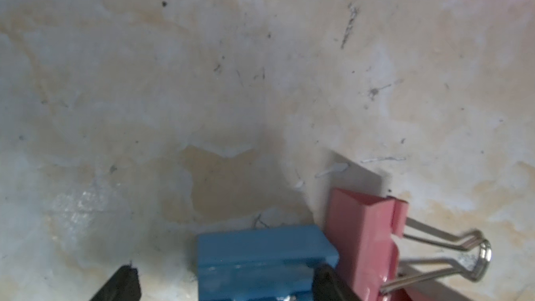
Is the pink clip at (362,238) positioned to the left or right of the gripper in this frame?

right

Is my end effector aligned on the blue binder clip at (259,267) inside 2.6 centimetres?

yes

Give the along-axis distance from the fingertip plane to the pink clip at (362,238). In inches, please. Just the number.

0.3

